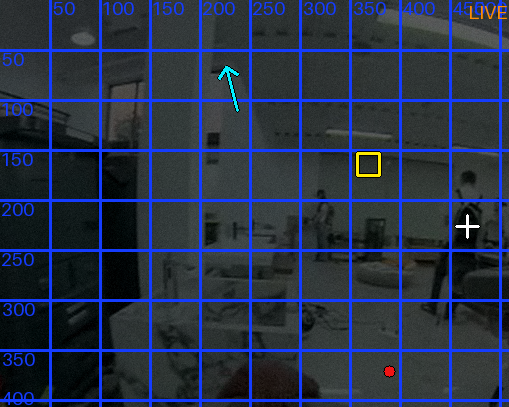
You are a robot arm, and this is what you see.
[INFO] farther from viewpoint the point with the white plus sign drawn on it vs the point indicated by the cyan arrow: the point indicated by the cyan arrow
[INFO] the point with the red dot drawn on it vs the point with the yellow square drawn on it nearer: the point with the red dot drawn on it
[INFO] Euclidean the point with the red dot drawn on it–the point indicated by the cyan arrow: 719 centimeters
